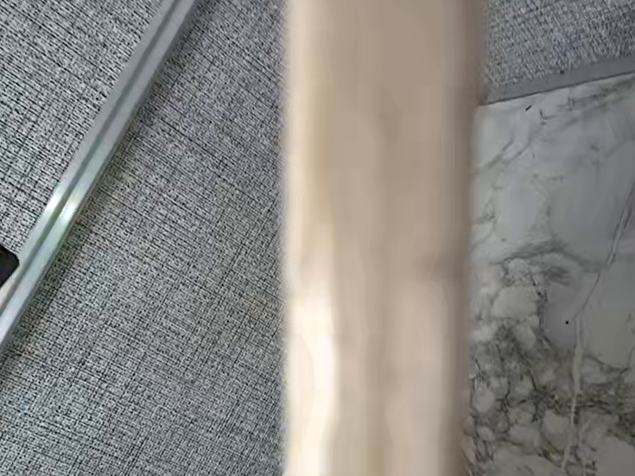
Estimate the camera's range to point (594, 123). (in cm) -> 60.8 centimetres
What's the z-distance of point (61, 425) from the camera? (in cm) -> 75.6 centimetres
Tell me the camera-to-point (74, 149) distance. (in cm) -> 75.0 centimetres
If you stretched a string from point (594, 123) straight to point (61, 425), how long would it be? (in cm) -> 72.4 centimetres
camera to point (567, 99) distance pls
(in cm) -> 67.5 centimetres
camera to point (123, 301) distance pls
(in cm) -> 76.3 centimetres
